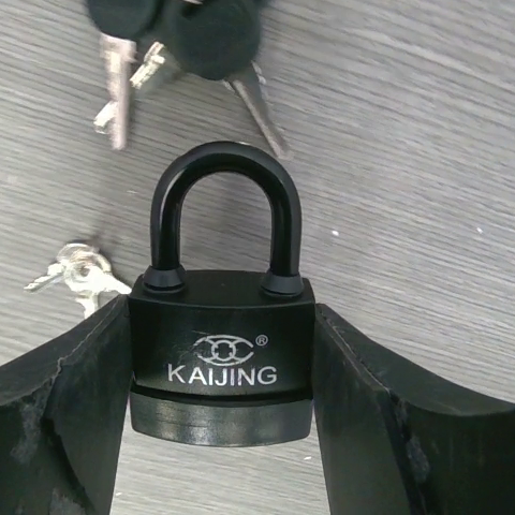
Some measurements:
Can I get the width of the black padlock near <221, 321>? Roughly is fine.
Answer: 5 cm
Quick question, how long is the black padlock near <221, 321>? Roughly is fine.
Answer: 8 cm
How far from the thin key near <158, 70> is the black padlock near <221, 321>? Roughly is fine.
Answer: 9 cm
